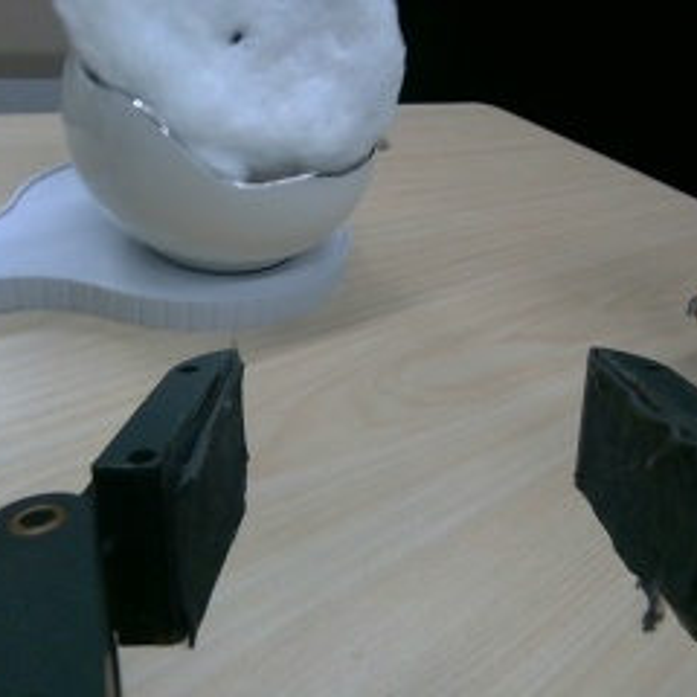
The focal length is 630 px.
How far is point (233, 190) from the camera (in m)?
0.24
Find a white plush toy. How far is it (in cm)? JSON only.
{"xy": [268, 76], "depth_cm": 24.6}
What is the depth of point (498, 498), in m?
0.23
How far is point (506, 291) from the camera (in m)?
0.36
